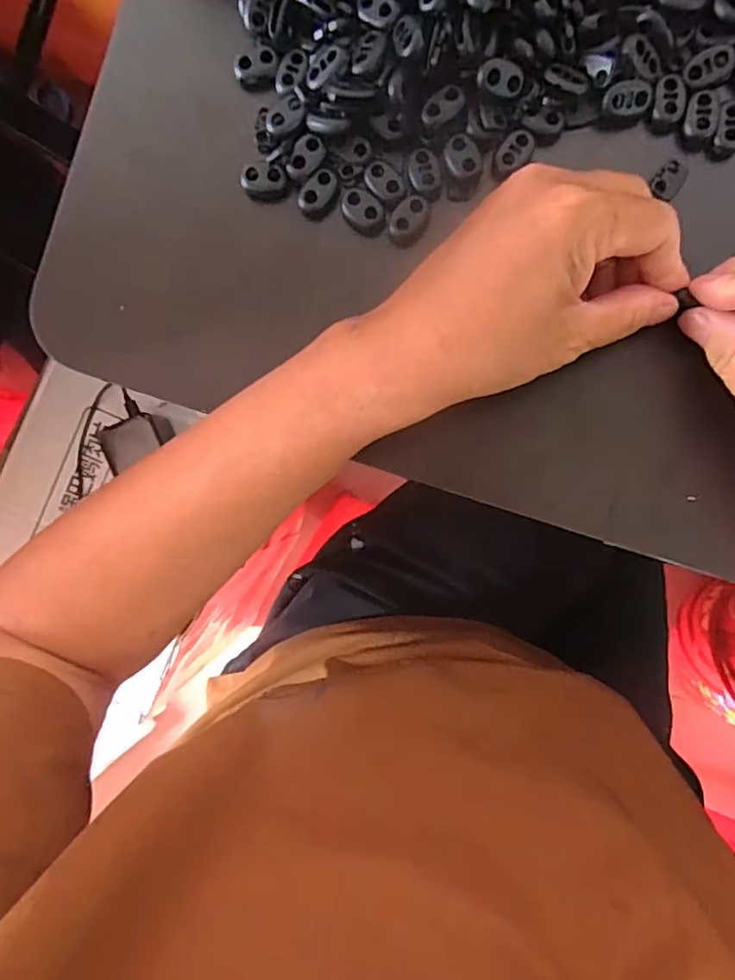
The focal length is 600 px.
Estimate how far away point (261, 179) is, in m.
0.28
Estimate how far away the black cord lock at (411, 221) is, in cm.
27.4
